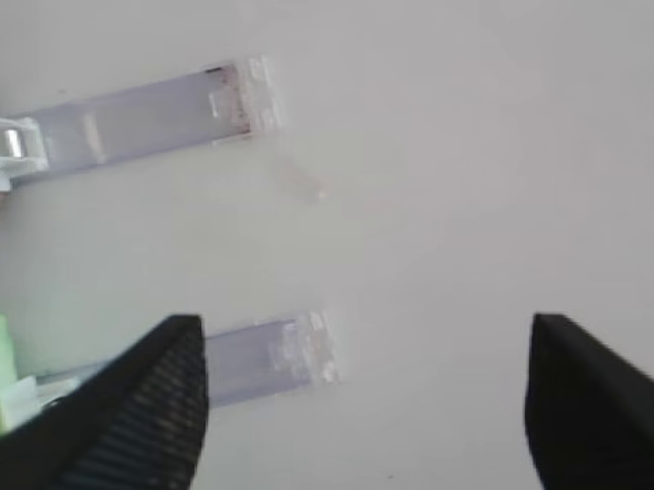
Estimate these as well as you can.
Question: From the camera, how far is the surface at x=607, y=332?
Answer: 31.6 centimeters

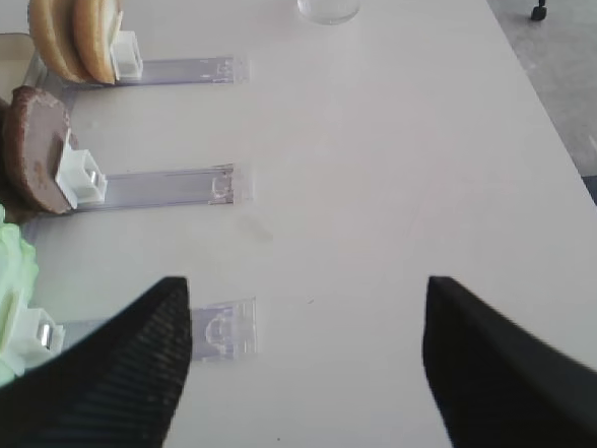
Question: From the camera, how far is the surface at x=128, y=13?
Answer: 54.6 centimeters

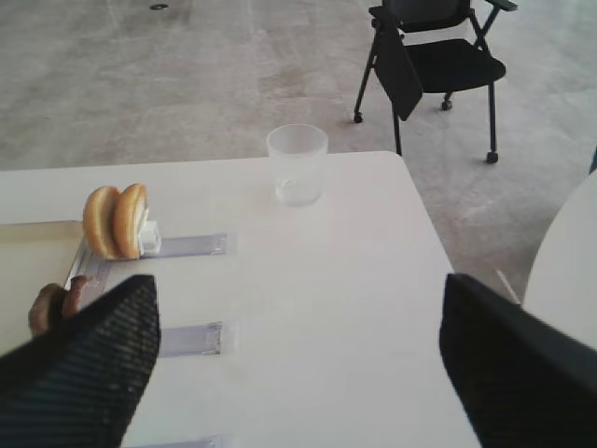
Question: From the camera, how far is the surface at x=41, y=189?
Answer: 72.2 centimeters

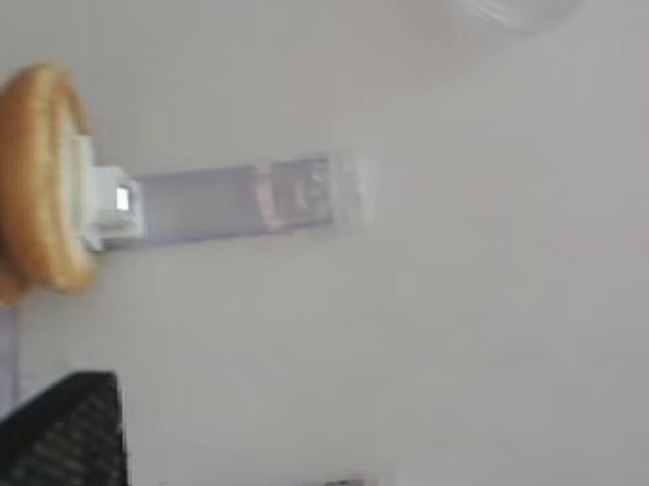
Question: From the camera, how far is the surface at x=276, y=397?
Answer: 42.9 centimeters

